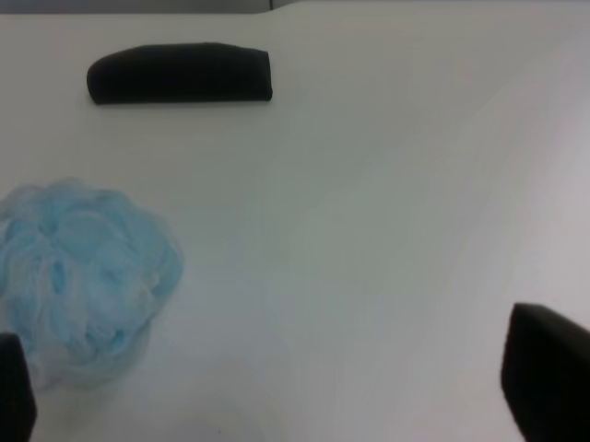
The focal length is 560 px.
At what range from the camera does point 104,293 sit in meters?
0.325

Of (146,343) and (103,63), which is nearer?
(146,343)

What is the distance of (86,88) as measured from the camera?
0.559 metres

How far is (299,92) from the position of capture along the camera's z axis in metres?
0.540

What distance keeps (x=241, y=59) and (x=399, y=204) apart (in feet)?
0.653

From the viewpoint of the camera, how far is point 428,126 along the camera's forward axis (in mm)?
506

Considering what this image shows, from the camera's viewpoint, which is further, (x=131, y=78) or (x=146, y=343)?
(x=131, y=78)

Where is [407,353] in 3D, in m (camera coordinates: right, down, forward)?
(0.073, 0.082, 0.388)

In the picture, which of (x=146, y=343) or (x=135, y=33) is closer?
(x=146, y=343)

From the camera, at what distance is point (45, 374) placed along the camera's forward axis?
1.058 ft

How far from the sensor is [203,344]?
0.400m

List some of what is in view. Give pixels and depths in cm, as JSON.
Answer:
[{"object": "dark green case", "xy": [180, 75], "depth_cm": 52.0}, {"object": "light-blue bath pouf", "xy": [78, 277], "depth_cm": 32.1}]

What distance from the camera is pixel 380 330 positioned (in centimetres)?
39.9

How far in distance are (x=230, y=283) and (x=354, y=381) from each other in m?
0.119

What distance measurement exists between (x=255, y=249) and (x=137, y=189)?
12.2cm

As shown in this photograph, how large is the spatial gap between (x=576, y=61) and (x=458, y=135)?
15.3 cm

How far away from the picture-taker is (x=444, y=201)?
45.9 centimetres

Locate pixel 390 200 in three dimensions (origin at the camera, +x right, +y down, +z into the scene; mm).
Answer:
(73, -27, 462)
